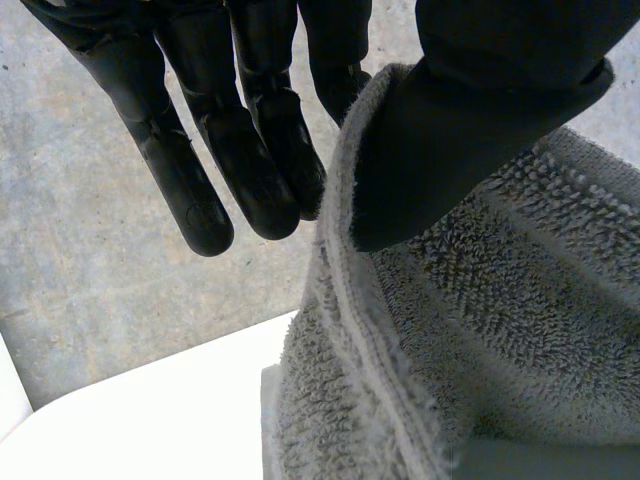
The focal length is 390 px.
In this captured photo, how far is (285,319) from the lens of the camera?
0.63m

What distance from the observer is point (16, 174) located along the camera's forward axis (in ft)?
1.81

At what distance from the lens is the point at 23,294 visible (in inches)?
22.16

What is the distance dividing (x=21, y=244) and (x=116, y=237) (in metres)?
0.13

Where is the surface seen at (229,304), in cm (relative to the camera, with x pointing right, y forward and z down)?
(-14.7, 63.1, 9.8)

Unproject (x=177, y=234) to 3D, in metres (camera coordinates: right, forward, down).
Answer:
(-0.222, 0.606, -0.014)

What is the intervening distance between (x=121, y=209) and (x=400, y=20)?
56.0 cm

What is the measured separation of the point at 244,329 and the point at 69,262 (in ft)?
0.91

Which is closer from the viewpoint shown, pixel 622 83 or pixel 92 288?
pixel 92 288

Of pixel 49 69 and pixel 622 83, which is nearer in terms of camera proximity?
pixel 49 69

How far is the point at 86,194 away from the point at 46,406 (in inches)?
12.27

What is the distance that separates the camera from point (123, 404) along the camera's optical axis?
1.642ft

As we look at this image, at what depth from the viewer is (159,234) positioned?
23.65 inches

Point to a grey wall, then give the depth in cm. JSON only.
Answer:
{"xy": [80, 250], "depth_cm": 57.7}

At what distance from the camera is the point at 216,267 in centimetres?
62.3

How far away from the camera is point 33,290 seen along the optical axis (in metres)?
0.56

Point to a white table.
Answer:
[150,420]

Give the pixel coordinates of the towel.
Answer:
[501,331]

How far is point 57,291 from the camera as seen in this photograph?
1.879 ft
